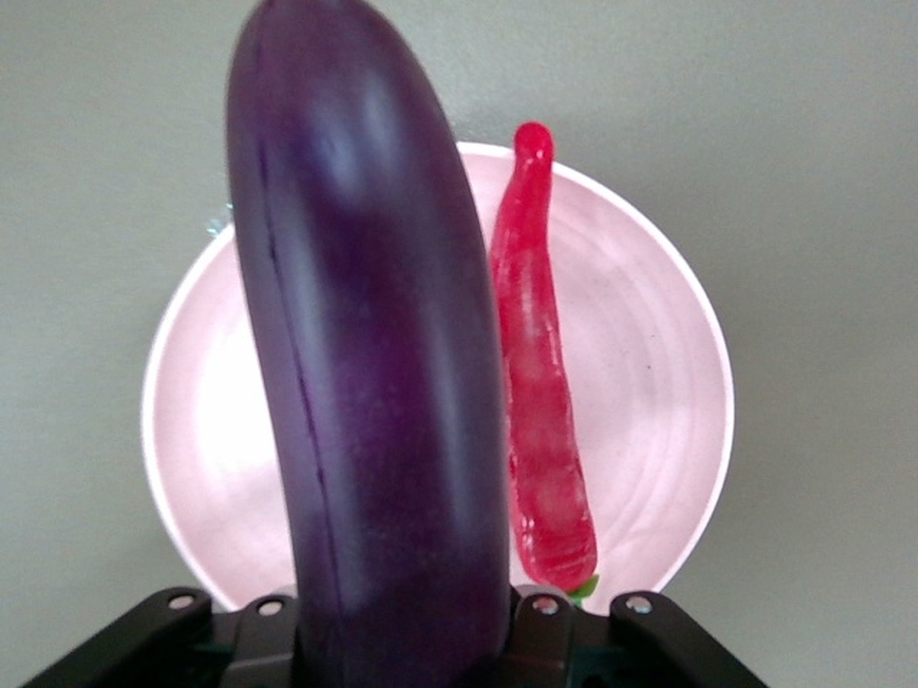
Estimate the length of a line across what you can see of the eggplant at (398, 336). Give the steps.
Real size ≈ 3.4 cm
Edge pixels: (258, 358), (495, 322)
Apparent size = √((495 − 258)² + (358 − 322)²) = 240 px
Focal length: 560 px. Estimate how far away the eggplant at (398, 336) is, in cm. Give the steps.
Depth = focal length × real size / apparent size = 560 × 3.4 / 240 = 7.9 cm
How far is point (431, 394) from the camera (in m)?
0.08
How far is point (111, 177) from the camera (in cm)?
18.5
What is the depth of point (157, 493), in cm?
18.4
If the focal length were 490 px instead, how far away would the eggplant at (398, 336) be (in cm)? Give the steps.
Depth = focal length × real size / apparent size = 490 × 3.4 / 240 = 6.9 cm
